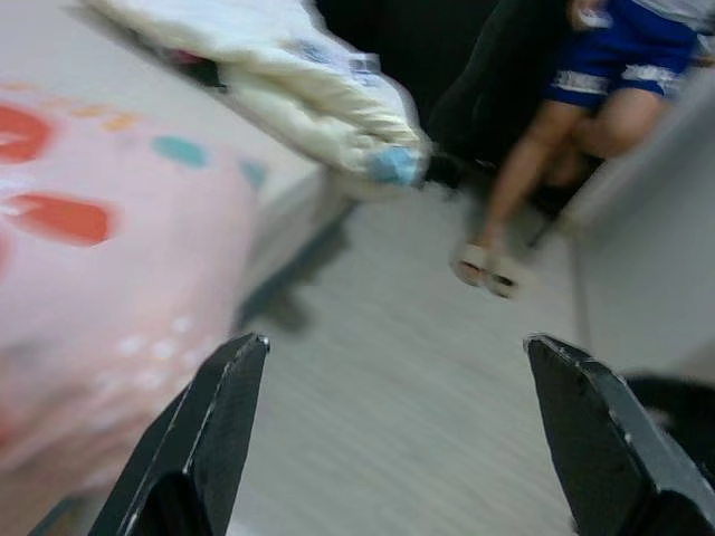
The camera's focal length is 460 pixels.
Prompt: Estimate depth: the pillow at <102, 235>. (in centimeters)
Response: 35.7 cm from the camera.

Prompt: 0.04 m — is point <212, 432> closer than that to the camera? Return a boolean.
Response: false

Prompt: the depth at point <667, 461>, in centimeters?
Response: The depth is 7.0 cm.

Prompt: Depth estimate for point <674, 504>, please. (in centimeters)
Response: Maybe 6.6 cm.

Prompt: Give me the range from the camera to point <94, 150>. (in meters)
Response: Close to 0.405 m.

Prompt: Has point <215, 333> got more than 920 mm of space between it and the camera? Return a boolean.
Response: false

